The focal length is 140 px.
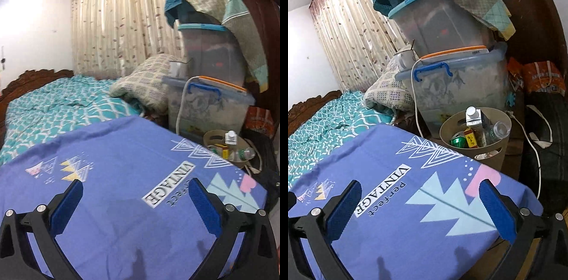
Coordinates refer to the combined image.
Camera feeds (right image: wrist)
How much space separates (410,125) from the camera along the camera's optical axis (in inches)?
28.80

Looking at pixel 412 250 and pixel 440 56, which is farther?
pixel 440 56

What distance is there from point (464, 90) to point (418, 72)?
0.593 ft

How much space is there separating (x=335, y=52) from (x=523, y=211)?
2.605m

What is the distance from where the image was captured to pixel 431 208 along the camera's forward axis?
22.6 centimetres

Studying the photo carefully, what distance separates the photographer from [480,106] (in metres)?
0.501

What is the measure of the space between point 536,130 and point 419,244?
0.673 meters

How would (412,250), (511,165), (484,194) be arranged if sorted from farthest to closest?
(511,165)
(412,250)
(484,194)

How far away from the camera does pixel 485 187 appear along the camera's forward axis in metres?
0.102

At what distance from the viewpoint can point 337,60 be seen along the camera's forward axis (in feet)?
5.656

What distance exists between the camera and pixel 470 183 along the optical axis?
0.781 feet

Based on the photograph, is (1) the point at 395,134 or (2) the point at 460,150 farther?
(1) the point at 395,134

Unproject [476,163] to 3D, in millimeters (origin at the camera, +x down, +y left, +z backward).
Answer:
(46, -94, -264)

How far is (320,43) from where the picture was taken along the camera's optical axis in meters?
1.585

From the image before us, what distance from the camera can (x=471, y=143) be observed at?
389 mm

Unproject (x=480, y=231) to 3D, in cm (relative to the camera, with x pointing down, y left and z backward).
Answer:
(12.8, -7.6, -16.3)

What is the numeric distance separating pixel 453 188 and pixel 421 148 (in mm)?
159
